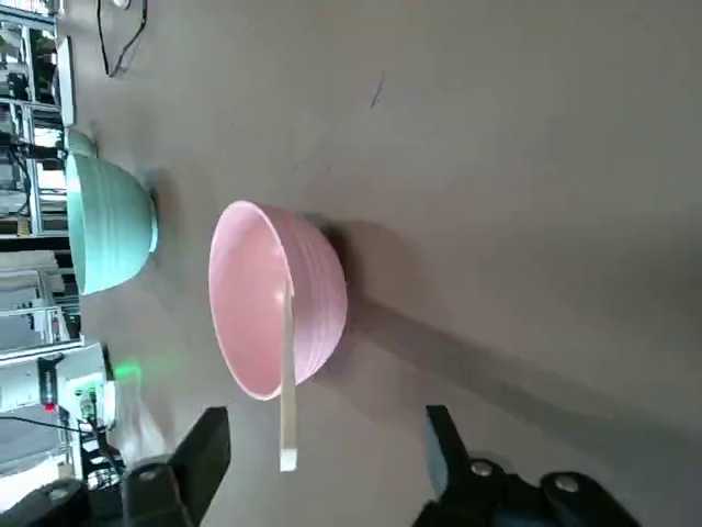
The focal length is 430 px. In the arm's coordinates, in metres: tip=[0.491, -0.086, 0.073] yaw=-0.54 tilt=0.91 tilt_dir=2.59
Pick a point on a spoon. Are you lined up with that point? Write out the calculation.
Spoon: at (287, 378)
Spot straight below the gripper: (463, 367)
Gap right in the image ~ 0.007 m, ignoring height (the point only appears left of the landing spot because of the viewpoint)
Gap up in the image ~ 0.021 m, ignoring height (the point only appears below the landing spot because of the viewpoint)
Image right, in the arm's axes = (cos(yaw), sin(yaw)) = (cos(-0.54), sin(-0.54)) = (0.858, -0.514)
Image up, in the arm's axes = (-sin(yaw), cos(yaw)) = (0.514, 0.858)
Move = gap right * image right + gap up * image up = 0.007 * (0.858, -0.514) + 0.021 * (0.514, 0.858) = (0.017, 0.014) m
Goal = tip + move = (0.491, -0.086) + (0.017, 0.014) = (0.508, -0.072) m
Distance to move = sqrt(0.017**2 + 0.014**2) = 0.022 m
Lined up (within 0.02 m)? 0.022 >= 0.02, so no
